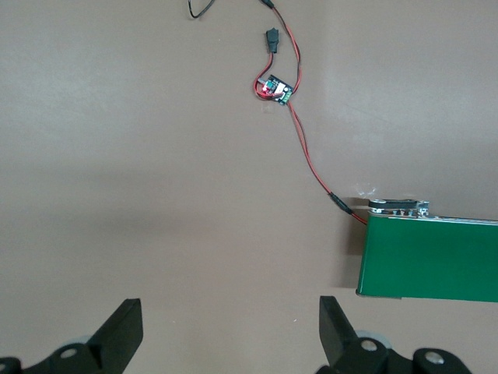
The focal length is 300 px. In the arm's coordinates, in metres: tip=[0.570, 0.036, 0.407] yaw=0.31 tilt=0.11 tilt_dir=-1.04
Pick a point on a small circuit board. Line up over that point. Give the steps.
Small circuit board: pixel (274, 88)
Spot straight below the gripper: (240, 181)
Offset right in the picture ~ 0.065 m
Offset up in the picture ~ 0.167 m
Picture right, in the arm's axes = (cos(yaw), sin(yaw)) = (cos(0.31), sin(0.31)) = (0.952, 0.305)
Picture up, in the arm's axes = (-sin(yaw), cos(yaw)) = (-0.305, 0.952)
Move = offset right * picture right + offset up * picture up = 0.065 * (0.952, 0.305) + 0.167 * (-0.305, 0.952) = (0.011, 0.179) m
Target = tip + move = (0.570, 0.036) + (0.011, 0.179) = (0.581, 0.215) m
Length of the move = sqrt(0.011**2 + 0.179**2) = 0.179 m
Already lined up (within 0.02 m)? 0.179 >= 0.02, so no
